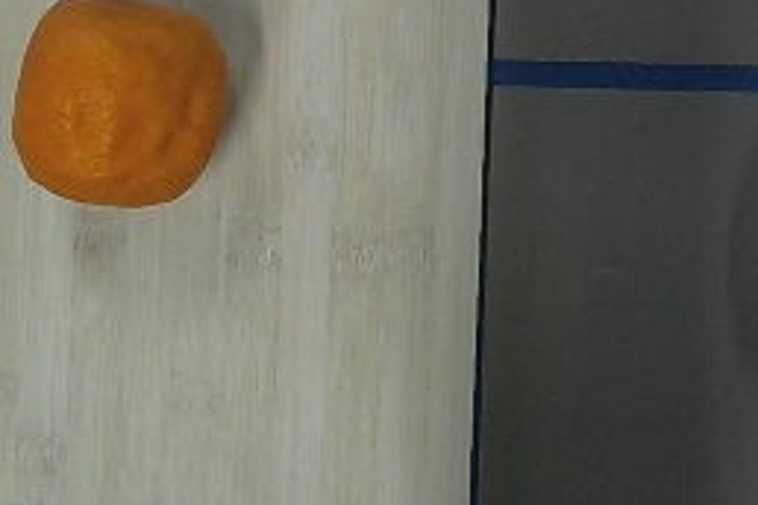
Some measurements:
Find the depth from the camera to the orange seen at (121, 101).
442mm.

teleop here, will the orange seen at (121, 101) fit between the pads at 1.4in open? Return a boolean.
False

